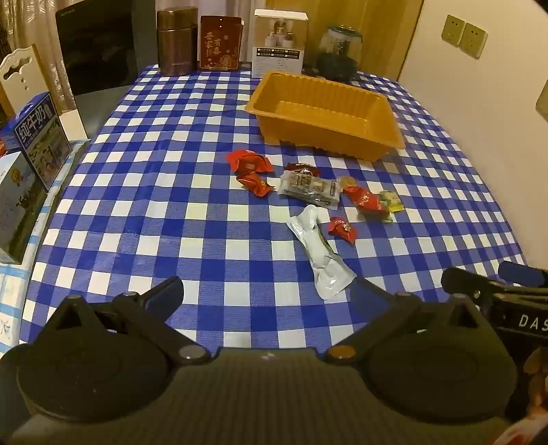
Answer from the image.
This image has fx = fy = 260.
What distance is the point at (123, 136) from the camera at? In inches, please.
About 16.4 in.
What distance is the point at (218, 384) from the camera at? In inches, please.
About 1.9 in.
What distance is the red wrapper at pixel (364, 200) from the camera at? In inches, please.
About 12.9 in.
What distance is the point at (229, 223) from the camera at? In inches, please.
About 12.9 in.
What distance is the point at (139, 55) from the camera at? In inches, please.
About 27.2 in.
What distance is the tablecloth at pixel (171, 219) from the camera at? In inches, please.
About 12.6 in.
